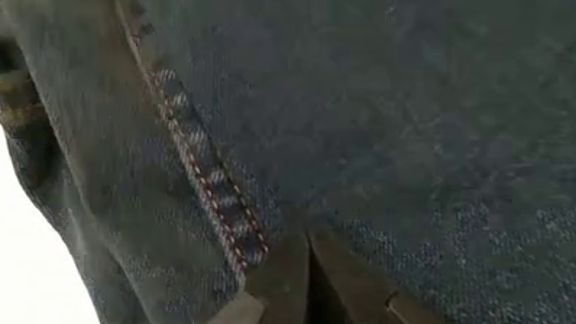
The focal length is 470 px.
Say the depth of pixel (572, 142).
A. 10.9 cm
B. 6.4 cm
A
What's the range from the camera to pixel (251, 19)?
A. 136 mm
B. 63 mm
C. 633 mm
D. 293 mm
A
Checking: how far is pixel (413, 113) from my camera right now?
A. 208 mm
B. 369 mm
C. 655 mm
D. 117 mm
D
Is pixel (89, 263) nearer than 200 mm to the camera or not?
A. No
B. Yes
B
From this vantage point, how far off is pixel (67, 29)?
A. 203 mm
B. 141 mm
B
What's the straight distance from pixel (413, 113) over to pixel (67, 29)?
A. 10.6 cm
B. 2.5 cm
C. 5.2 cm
A
